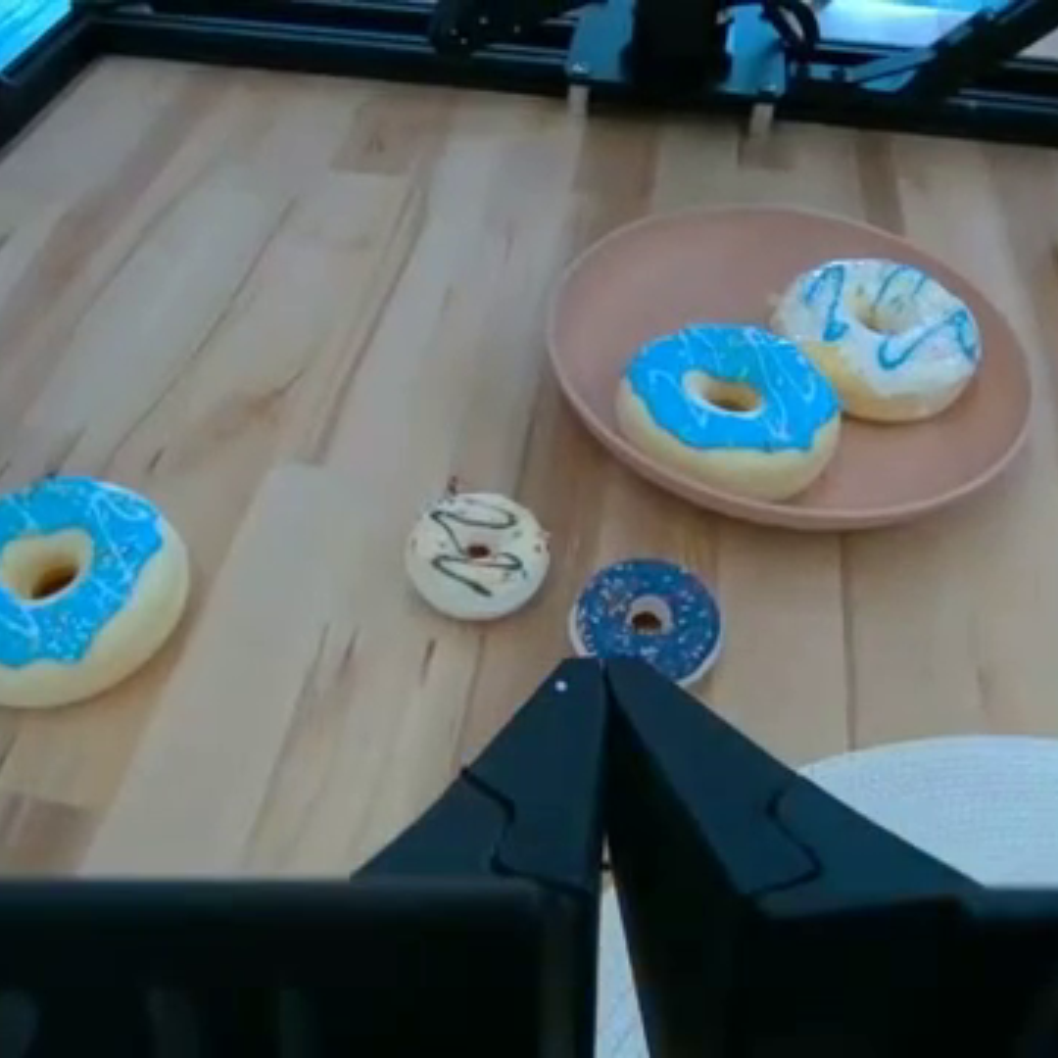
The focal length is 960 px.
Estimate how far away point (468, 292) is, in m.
0.44
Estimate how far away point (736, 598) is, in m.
0.33
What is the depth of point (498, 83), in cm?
56.4
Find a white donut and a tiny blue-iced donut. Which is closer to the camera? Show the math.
White donut: pixel (883, 327), depth ≈ 37.1 cm
Tiny blue-iced donut: pixel (648, 615), depth ≈ 30.9 cm
Comparison: 30.9 < 37.1
Closer: tiny blue-iced donut
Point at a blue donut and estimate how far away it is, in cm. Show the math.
Position in the image: (739, 354)
Endpoints: (629, 382), (832, 391)
Apparent size = sqrt((832 - 629)^2 + (391 - 382)^2) = 203 px
True size ≈ 7.4 cm
Distance from the camera = focal length * true size / apparent size = 960 * 7.4 / 203 = 35.0 cm
